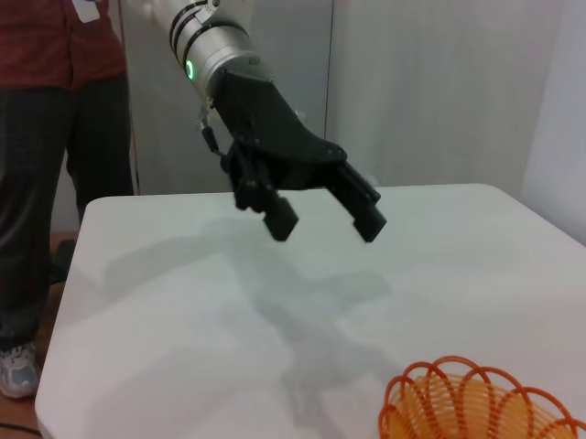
The spot at pixel column 31, row 217 lies at roughly 46 inches from the camera.
The real-world distance between the spot at pixel column 451, row 84 and the spot at pixel column 78, row 334 is approximately 41 inches.
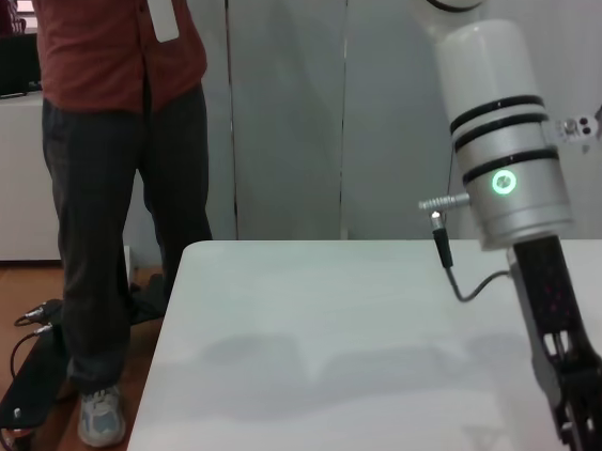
The spot at pixel column 248, row 228 lies at roughly 75 inches from the camera.
The real-world distance between the spot at pixel column 173, row 173 and the spot at pixel column 377, row 252 is approximately 28 inches.
